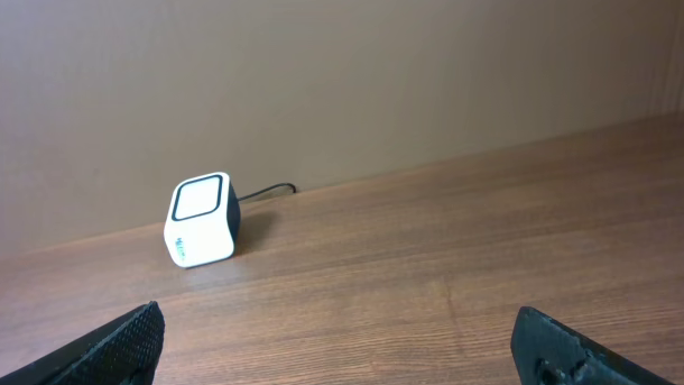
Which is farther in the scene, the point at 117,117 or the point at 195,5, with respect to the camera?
the point at 117,117

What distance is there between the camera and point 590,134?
58.0 centimetres

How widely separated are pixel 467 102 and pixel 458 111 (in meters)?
0.019

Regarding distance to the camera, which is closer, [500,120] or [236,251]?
[236,251]

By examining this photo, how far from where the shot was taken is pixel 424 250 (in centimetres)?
41.6

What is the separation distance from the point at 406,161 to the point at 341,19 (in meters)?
0.244

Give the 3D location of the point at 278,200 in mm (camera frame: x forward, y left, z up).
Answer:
(632, 110, -14)

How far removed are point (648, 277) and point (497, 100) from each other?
0.338 m

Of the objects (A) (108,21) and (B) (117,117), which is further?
(B) (117,117)

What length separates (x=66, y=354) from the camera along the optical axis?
0.065 m

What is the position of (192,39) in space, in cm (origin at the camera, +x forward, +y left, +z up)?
(53.0, 22.1, 22.5)

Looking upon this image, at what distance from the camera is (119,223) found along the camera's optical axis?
67.2cm

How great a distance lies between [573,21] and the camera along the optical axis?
1.704 ft

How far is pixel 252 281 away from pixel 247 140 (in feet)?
0.837

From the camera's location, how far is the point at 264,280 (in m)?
0.438

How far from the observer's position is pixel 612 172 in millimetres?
470

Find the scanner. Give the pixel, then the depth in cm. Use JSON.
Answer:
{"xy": [203, 220], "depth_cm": 48.4}

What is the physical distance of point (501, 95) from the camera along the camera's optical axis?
56.7cm
